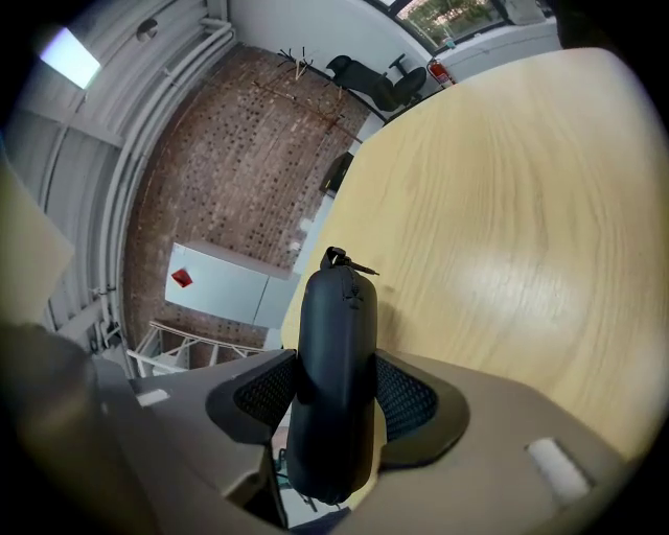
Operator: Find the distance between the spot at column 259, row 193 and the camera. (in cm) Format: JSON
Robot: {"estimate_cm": 155.9}
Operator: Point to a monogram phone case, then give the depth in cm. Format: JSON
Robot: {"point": null, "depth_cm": null}
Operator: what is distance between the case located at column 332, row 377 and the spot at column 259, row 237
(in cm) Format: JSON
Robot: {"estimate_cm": 189.3}
